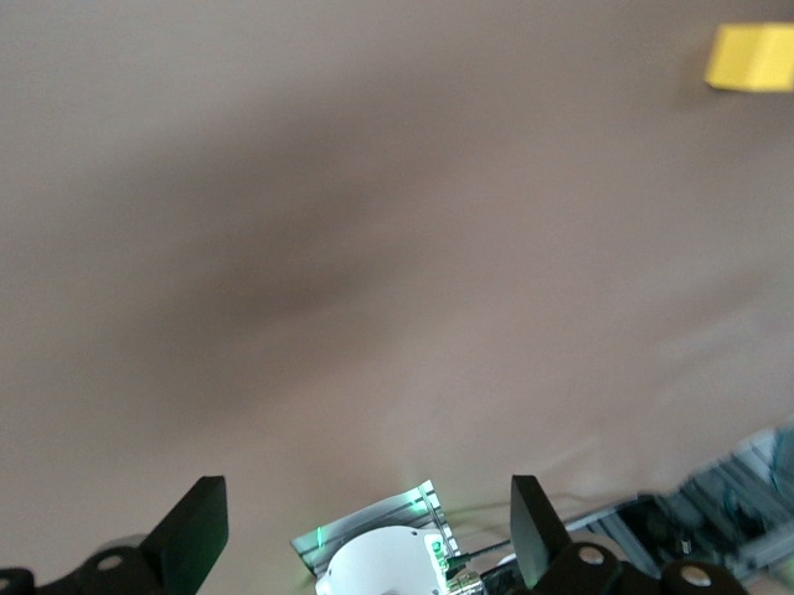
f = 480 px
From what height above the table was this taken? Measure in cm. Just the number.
40.7
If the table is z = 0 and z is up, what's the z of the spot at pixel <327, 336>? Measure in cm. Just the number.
0.0
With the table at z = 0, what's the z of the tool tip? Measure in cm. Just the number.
29.5
